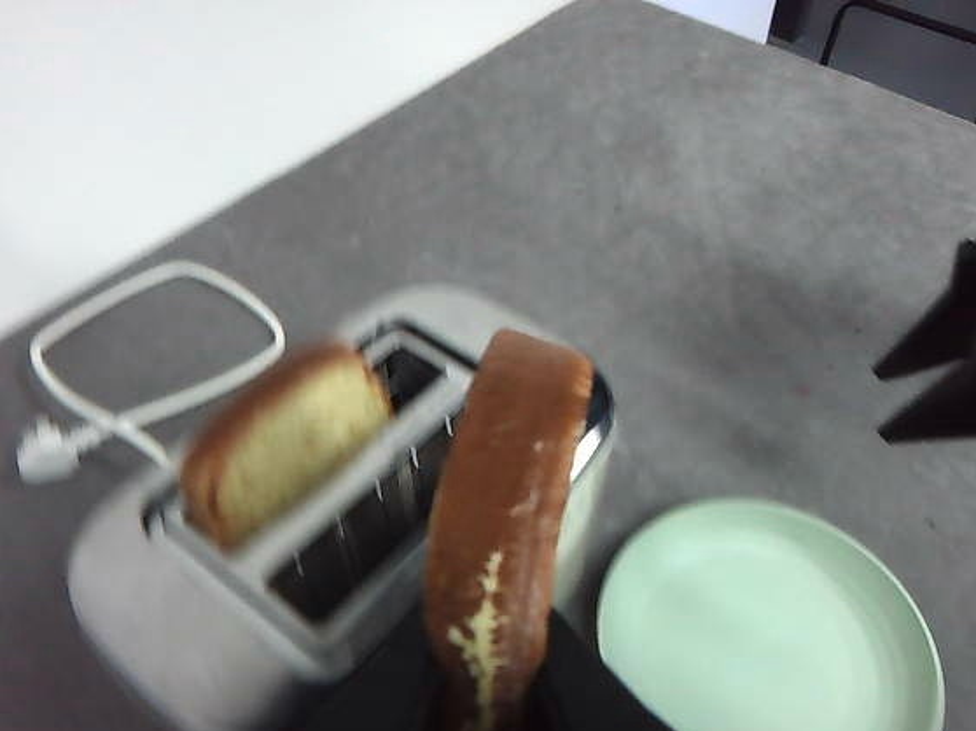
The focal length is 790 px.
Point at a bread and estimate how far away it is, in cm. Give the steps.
Location: (501, 527)
Edges: (425, 575), (552, 599)
Apparent size = √((552 − 425)² + (599 − 575)²) = 129 px
Real size ≈ 1.5 cm
Distance from the camera = focal length × real size ÷ apparent size = 790 × 1.5 ÷ 129 = 9.2 cm
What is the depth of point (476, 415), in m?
0.098
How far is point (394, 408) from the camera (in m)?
0.425
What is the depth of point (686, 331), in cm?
67.9
